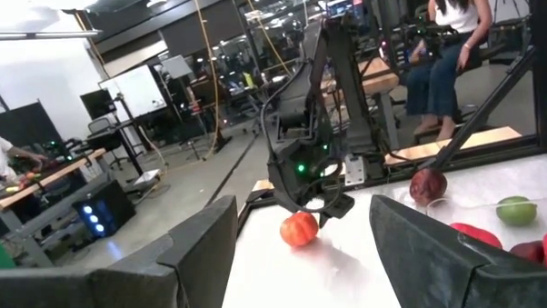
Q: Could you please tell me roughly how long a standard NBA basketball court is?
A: About 94 feet (28.7 metres).
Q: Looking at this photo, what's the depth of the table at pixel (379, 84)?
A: 5.8 ft
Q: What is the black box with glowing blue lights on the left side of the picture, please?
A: Probably a computer tower.
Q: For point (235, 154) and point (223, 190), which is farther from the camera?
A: point (235, 154)
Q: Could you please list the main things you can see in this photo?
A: There is a black robot arm, dark gripper fingers, a white work surface with round fruit-like items, and a workshop behind with desks, a whiteboard, a computer tower and people.
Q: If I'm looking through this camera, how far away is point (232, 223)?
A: 0.3 ft
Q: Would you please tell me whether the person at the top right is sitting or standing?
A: The person at the top right is sitting.
